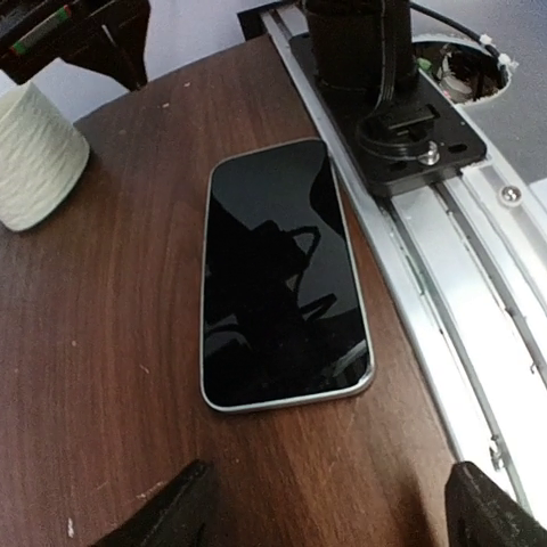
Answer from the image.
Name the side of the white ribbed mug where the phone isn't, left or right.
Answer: left
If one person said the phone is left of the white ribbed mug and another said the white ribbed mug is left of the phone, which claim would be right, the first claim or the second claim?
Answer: the second claim
